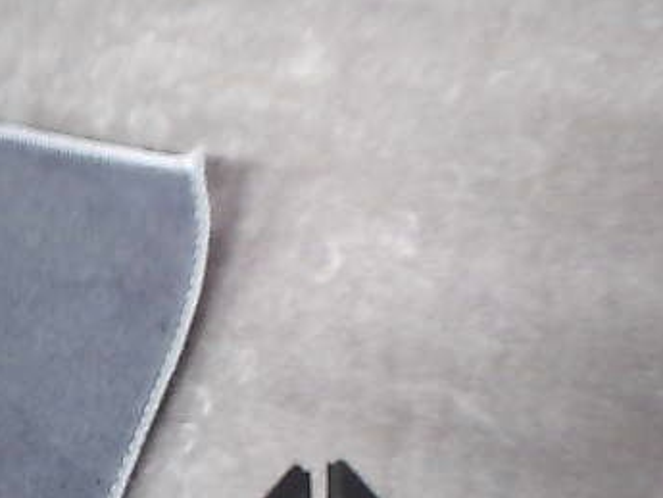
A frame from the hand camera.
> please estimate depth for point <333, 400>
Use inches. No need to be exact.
Around 10 inches.
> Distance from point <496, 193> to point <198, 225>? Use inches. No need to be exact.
Around 4 inches.
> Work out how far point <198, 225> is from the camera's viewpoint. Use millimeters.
Around 304 millimeters.
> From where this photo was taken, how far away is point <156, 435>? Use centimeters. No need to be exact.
Around 28 centimeters.
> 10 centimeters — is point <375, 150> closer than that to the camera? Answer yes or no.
No.
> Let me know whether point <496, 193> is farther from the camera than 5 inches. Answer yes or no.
Yes.
